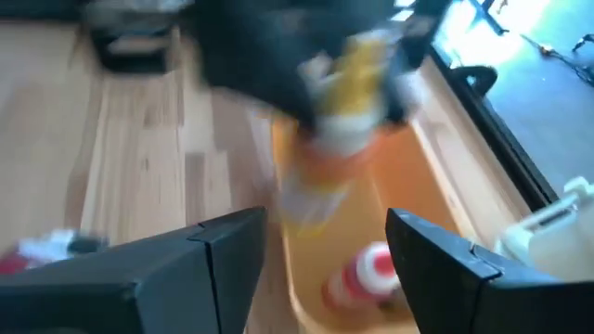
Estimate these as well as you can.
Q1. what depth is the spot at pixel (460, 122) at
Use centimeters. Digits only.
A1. 44.9

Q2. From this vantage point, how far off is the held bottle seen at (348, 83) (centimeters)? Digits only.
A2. 9.6

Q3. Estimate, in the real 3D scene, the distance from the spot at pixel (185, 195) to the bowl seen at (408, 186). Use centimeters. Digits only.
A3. 22.6

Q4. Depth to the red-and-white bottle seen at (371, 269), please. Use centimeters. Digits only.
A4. 19.5

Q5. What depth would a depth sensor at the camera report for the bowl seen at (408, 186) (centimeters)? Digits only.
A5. 31.0

